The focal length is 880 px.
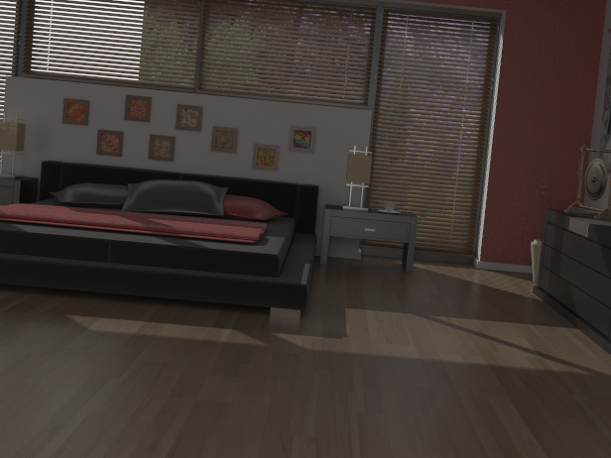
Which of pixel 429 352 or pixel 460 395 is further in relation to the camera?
pixel 429 352

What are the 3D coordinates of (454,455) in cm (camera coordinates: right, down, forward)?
(48, 73, 283)

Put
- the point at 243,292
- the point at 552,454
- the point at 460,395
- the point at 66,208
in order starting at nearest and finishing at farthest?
1. the point at 552,454
2. the point at 460,395
3. the point at 243,292
4. the point at 66,208

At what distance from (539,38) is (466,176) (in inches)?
49.8

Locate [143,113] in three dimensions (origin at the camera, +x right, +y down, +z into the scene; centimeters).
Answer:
(-128, -92, 701)

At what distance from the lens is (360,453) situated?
2.79 metres

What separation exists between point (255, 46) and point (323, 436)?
15.9 ft

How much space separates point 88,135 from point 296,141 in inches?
64.7

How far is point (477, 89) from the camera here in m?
7.17

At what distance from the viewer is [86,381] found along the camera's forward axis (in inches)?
130

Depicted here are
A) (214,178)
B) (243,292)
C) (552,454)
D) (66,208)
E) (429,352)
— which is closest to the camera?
(552,454)

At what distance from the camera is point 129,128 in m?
7.03

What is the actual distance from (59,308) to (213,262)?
2.73 ft

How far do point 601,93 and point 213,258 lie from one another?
12.2 ft

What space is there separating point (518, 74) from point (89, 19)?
3536 mm

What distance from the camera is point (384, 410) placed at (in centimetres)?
324

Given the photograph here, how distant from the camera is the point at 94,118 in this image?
23.1 feet

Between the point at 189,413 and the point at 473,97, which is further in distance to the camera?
the point at 473,97

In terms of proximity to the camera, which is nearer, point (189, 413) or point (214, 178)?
point (189, 413)

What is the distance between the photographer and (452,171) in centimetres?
726

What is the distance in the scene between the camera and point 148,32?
23.6 ft

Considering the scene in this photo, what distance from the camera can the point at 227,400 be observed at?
3.21 m

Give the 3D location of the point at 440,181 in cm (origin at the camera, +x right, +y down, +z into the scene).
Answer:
(113, -39, 729)
